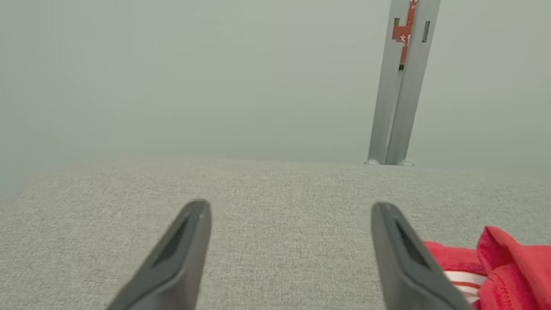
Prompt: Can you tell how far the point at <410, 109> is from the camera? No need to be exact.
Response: 0.76 meters.

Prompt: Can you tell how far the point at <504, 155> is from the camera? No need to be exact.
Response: 0.79 meters.

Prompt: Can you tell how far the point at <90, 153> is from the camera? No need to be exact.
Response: 0.80 meters.

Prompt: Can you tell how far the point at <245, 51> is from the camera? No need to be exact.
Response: 0.72 meters.

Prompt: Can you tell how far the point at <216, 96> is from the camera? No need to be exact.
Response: 0.75 meters.

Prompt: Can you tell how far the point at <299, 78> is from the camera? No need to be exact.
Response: 0.74 meters.

